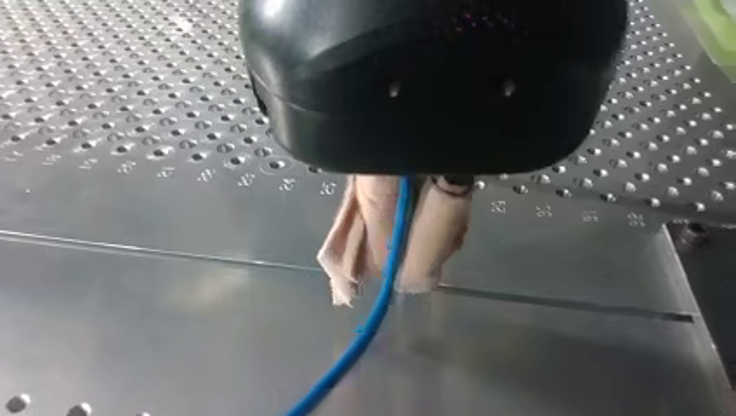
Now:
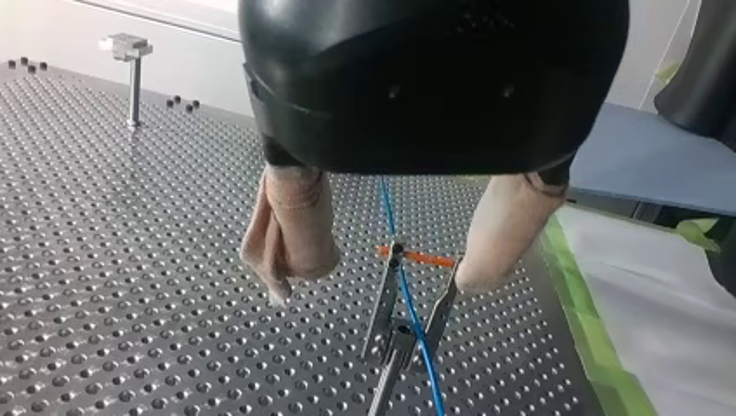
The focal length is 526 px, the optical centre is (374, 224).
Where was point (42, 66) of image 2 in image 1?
out of view
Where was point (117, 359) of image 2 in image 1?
[171, 82]
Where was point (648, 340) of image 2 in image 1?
out of view
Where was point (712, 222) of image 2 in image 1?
out of view
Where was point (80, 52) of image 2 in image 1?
out of view
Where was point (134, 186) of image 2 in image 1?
out of view
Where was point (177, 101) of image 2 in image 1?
out of view
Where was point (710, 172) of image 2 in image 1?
out of view
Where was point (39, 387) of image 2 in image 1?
[97, 104]
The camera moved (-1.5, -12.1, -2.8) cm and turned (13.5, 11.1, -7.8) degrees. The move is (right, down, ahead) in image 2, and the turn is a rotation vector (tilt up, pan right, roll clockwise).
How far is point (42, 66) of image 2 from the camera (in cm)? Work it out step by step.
In image 1: out of view, so can't triangulate
Estimated depth: about 82.1 cm
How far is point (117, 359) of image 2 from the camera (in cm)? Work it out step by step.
In image 1: (171, 82)
Lens distortion: small
With the camera's turn undone = (171, 82) rotated by (-13.5, -11.1, 7.8) degrees = (70, 168)
Parallax in y = 168 - 359 = -191 px
Pixels from centre = 168 - 224 = -56 px
Depth = (focal length * move down - pixels from centre * move ahead) / parallax = (526 * (-12.1) - (-56) * (-2.8)) / (-191) = (-6364.6 - 156.8) / (-191) = -6521.4 / (-191) = 34.1 cm
